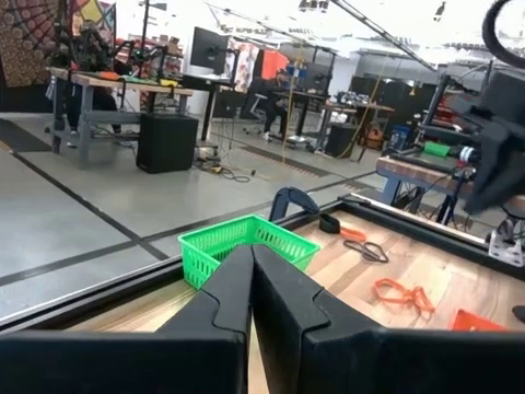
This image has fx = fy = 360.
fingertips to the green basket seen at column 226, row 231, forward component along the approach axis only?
13 inches or so.

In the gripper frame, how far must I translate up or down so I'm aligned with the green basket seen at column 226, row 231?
The gripper should go 6 inches down.

